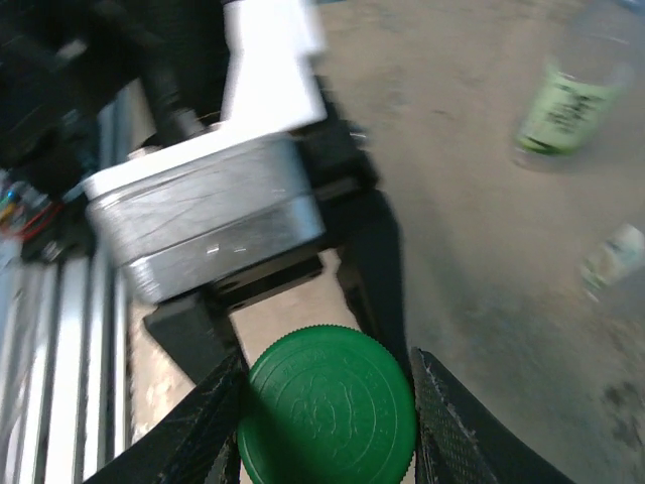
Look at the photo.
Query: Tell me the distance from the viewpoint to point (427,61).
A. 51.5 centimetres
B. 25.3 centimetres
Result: A
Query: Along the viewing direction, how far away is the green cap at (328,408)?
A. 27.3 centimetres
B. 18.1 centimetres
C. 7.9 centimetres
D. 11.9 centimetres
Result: C
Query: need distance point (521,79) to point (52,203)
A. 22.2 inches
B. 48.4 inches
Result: A
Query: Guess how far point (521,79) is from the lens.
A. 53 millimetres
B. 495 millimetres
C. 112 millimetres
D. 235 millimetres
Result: B
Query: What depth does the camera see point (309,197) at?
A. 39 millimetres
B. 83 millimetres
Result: B
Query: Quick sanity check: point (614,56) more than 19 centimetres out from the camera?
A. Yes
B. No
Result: A
